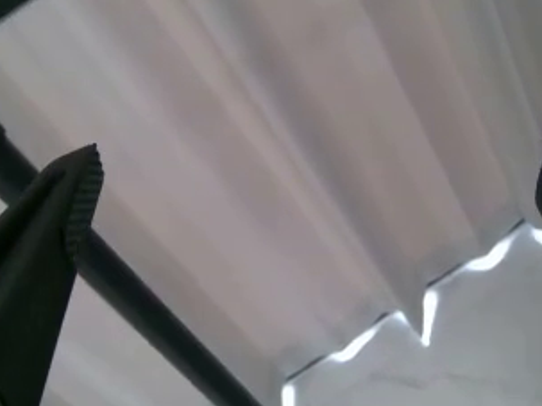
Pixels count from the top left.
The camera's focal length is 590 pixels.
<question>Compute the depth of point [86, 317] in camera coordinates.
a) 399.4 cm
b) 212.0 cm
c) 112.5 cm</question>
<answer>c</answer>
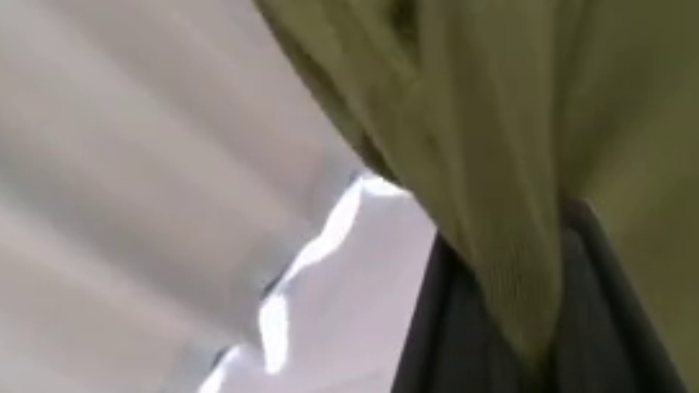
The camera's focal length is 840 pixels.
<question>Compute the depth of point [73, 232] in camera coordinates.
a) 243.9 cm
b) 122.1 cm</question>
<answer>b</answer>
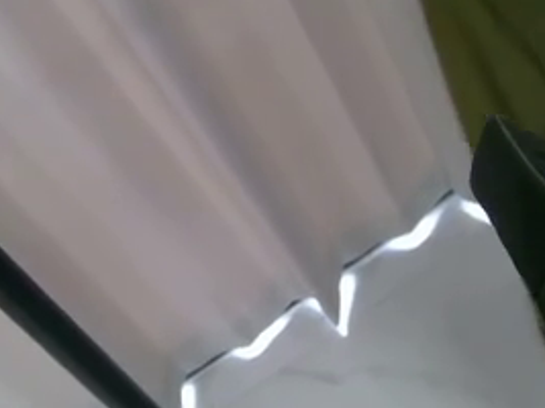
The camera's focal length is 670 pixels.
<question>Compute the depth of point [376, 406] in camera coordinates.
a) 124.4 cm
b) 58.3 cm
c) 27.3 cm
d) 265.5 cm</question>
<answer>a</answer>
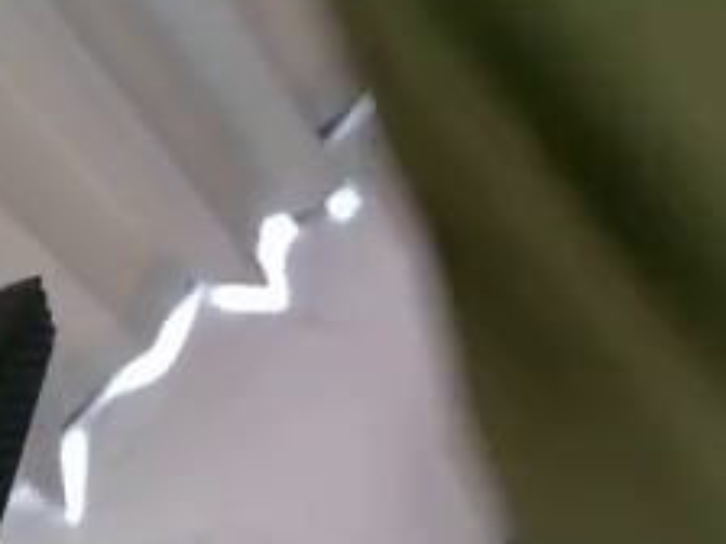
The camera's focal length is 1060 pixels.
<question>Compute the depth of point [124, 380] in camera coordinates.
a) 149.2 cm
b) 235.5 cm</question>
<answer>a</answer>
